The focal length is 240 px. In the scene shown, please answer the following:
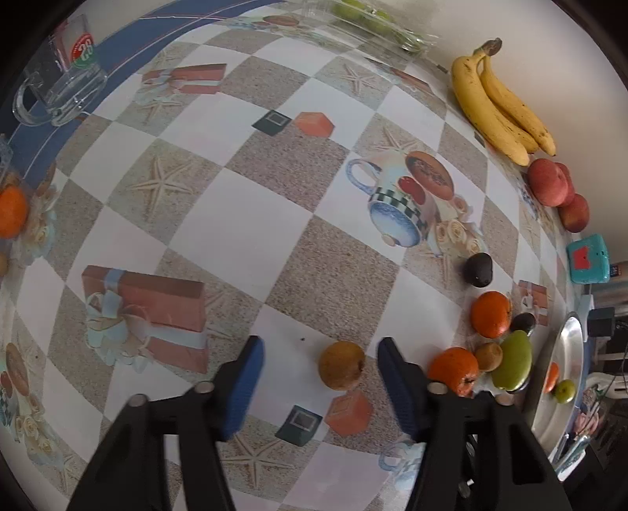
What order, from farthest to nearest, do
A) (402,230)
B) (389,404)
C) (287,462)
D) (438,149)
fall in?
(438,149), (402,230), (389,404), (287,462)

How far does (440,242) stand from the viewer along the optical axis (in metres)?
0.166

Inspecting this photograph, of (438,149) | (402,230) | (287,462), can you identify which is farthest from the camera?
(438,149)

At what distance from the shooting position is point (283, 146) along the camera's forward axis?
14.7 cm

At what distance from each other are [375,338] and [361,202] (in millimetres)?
89

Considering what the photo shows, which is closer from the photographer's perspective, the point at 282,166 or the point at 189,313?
the point at 189,313

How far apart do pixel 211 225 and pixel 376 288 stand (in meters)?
0.107

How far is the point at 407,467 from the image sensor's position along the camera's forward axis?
13.1 centimetres

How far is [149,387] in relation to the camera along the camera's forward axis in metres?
0.104

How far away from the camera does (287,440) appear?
0.119 m

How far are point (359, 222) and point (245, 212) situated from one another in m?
0.072

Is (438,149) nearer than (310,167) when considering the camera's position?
No

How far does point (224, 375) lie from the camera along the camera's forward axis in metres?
0.081

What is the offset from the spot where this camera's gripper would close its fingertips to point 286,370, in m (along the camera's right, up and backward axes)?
(-0.017, -0.017, 0.004)

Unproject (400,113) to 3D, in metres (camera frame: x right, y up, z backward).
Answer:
(0.077, 0.153, -0.179)

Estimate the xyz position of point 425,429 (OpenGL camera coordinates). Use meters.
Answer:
(0.035, -0.050, -0.062)

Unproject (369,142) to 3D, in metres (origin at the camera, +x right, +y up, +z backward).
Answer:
(0.040, 0.105, -0.165)

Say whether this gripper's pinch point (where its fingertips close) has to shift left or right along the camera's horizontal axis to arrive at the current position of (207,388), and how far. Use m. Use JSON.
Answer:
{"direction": "left", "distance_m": 0.039}

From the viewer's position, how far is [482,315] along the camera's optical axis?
14.7 cm

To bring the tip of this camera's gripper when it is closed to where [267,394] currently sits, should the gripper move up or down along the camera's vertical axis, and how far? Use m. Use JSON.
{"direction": "down", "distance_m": 0.030}

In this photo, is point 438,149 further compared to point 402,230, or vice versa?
point 438,149

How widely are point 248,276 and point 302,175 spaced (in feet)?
0.240

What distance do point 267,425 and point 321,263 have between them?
101 millimetres

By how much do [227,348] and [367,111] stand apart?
21.0 centimetres

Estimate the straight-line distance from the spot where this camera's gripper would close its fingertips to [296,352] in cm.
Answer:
1.4

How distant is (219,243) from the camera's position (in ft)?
0.421

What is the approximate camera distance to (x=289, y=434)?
120 mm
